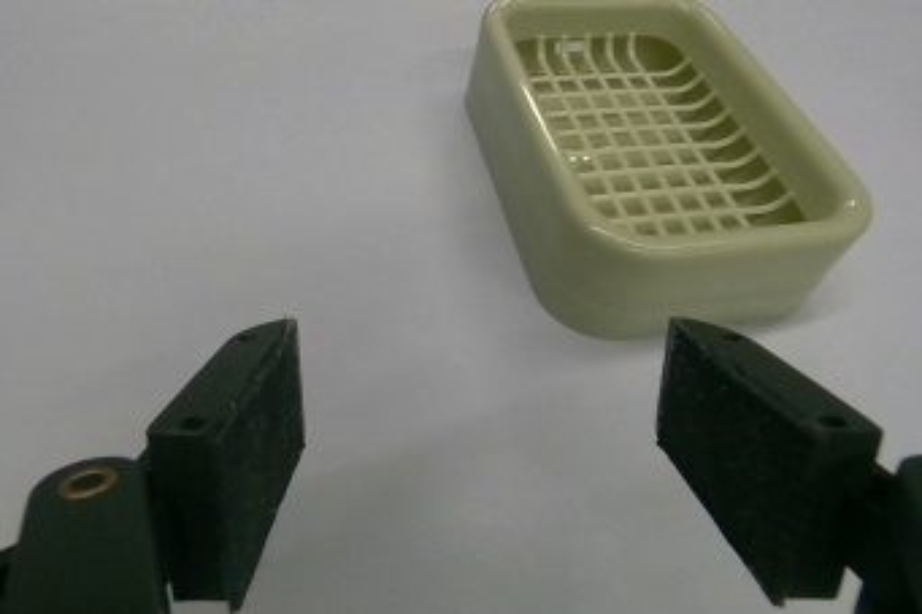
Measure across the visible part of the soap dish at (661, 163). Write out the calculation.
Real size ≈ 9.4 cm
Edges: (492, 180), (821, 134)
Apparent size = √((821 − 492)² + (180 − 134)²) = 332 px
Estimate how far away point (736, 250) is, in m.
0.142
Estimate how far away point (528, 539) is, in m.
0.127
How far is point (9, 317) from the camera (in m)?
0.150
